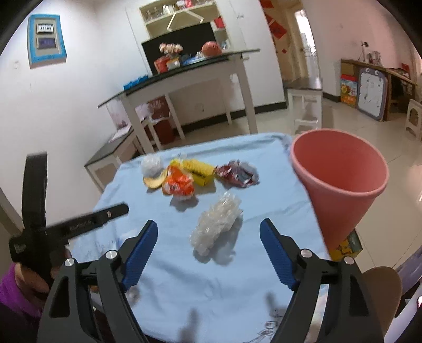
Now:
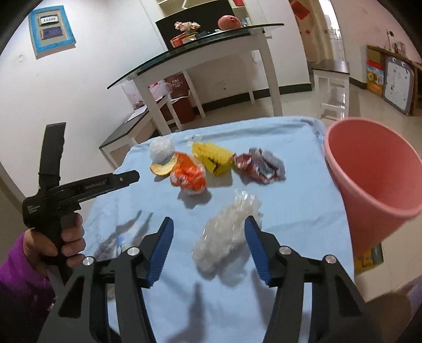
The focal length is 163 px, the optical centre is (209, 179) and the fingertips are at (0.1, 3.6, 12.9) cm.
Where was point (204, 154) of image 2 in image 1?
[190, 168]
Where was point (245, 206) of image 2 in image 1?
[229, 201]
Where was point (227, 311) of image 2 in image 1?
[224, 285]
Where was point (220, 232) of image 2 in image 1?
[212, 219]
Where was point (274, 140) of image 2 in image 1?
[250, 154]
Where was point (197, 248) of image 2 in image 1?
[194, 235]
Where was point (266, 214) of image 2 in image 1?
[246, 210]
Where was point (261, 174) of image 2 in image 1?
[239, 180]
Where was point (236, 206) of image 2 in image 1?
[222, 202]
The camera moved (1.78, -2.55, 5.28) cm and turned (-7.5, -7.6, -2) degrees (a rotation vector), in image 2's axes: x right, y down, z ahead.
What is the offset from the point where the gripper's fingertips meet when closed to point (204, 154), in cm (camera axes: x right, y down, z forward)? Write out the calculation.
Same point in image 1: (190, 168)
Lens distortion: small
With the camera's turn undone = (190, 168) rotated by (7.5, 7.6, 2) degrees = (212, 146)
Disparity in x = 212 − 204 = 8 px, too small to triangulate
Depth ≈ 25.0 cm
Right of the camera = (x − centre x) × depth / focal length = (204 − 209) × 25.0 / 163 = -0.8 cm
Down from the camera = (y − centre y) × depth / focal length = (154 − 179) × 25.0 / 163 = -3.8 cm
From the fingertips = (right, down, depth) − fingertips = (-0.8, -3.8, 25.0) − (0.1, 3.6, 12.9) = (-0.9, -7.4, 12.1) cm
Is that point where the fingertips would close? no
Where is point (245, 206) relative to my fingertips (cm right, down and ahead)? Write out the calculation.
Same point in image 1: (229, 201)
Lens distortion: small
With the camera's turn undone = (229, 201) rotated by (7.5, 7.6, 2) degrees = (251, 181)
Disparity in y = 181 − 206 = -25 px
Pixels from centre = 181 − 179 = 2 px
Depth = (focal length × move down − pixels from centre × move ahead) / disparity = (163 × (-2.55) − 2 × 5.28) / (-25) = (-415.65 − 10.56) / (-25) = -426.21 / (-25) = 17.0 cm
Right of the camera ≈ 3.9 cm
Down from the camera ≈ 3.0 cm
From the fingertips = (right, down, depth) − fingertips = (3.9, 3.0, 17.0) − (0.1, 3.6, 12.9) = (3.8, -0.6, 4.1) cm
Is that point where the fingertips would close? no
